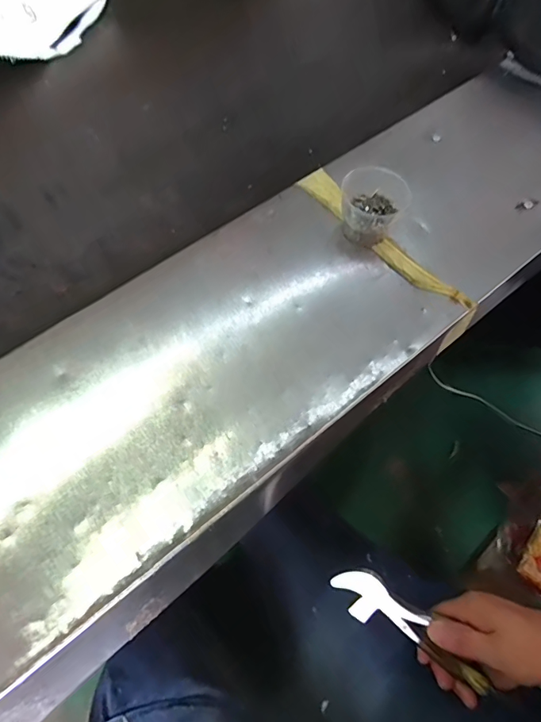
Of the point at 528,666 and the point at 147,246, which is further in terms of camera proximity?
the point at 147,246

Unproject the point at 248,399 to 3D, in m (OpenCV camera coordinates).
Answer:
(-0.018, 0.033, 0.381)

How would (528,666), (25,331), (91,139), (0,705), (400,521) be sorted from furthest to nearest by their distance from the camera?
1. (400,521)
2. (91,139)
3. (25,331)
4. (528,666)
5. (0,705)

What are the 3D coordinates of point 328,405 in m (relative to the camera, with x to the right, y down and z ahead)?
(0.048, 0.037, 0.377)

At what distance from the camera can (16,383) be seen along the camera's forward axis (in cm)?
38.1

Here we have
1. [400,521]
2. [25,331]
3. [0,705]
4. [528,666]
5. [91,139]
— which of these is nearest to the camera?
[0,705]

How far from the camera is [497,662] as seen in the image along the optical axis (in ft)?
1.249

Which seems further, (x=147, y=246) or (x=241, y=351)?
(x=147, y=246)

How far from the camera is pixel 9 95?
0.608 m

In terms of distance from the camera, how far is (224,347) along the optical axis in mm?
398

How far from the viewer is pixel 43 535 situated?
1.092 ft

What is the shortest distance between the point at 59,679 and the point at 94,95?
0.679 metres

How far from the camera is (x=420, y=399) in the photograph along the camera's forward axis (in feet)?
3.376

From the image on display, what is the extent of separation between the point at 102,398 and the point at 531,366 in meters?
1.142

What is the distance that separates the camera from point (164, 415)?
37.5 centimetres

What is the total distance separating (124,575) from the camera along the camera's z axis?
12.70 inches

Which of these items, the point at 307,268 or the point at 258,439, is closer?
the point at 258,439

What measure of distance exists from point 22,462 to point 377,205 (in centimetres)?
38.6

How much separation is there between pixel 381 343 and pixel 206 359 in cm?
15.6

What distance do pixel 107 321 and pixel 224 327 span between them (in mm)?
104

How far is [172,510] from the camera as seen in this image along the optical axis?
344 mm

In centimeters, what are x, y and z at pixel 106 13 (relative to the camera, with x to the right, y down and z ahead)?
(-24.2, -51.2, 66.3)
